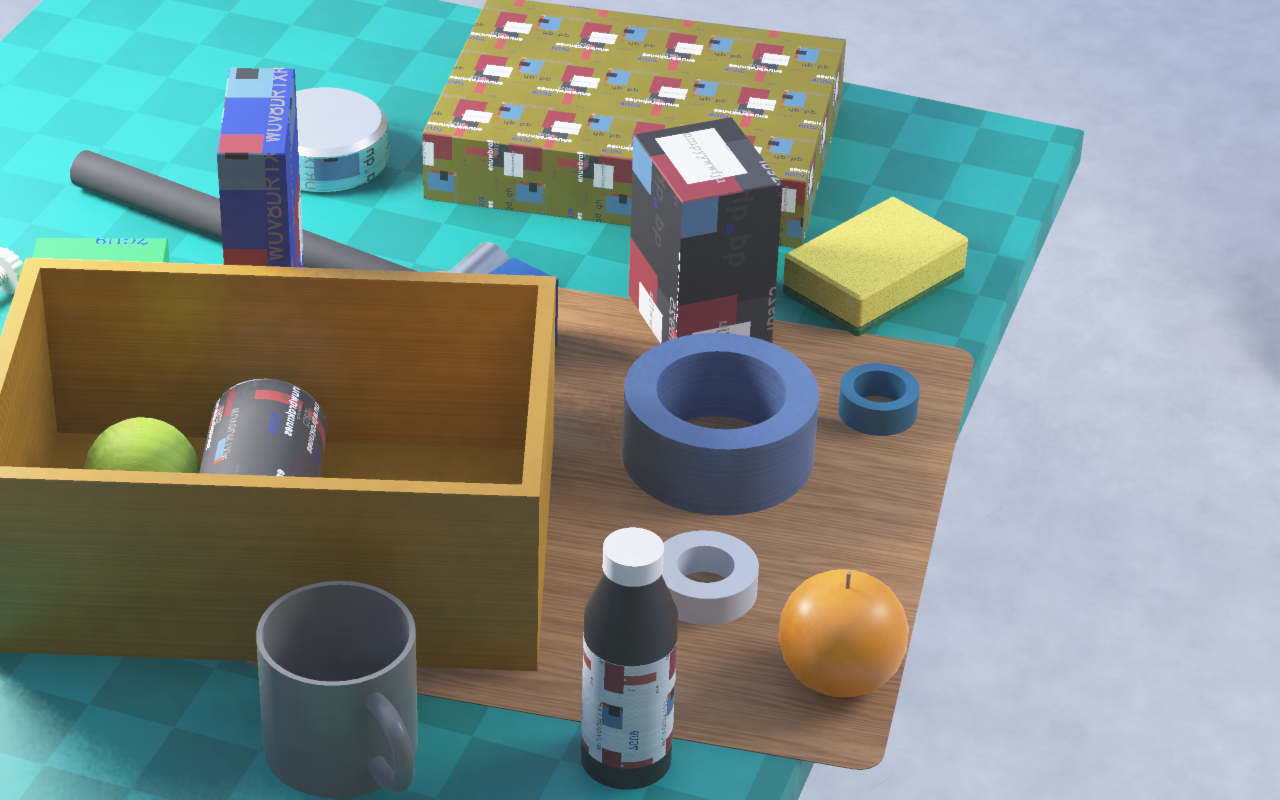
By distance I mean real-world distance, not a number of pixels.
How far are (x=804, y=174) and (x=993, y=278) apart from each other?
138mm

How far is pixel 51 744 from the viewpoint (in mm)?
1594

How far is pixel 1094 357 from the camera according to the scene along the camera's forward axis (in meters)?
3.10

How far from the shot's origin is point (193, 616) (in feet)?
5.35

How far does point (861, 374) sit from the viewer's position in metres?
1.84

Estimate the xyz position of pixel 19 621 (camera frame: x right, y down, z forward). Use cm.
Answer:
(-33.1, 11.8, 163.5)

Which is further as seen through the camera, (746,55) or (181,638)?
(746,55)

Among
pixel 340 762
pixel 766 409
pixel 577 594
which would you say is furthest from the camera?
pixel 766 409

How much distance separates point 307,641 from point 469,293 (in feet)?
0.79

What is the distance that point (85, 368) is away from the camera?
1771 mm

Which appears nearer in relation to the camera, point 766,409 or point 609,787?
point 609,787

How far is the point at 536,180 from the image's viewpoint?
1.99m

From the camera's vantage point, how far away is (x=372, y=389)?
1.78 m

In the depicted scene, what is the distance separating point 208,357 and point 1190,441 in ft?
4.78

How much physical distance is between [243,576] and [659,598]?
238 mm

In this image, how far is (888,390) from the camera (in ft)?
6.08

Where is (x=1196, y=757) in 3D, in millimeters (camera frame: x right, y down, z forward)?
(477, 307, 2632)
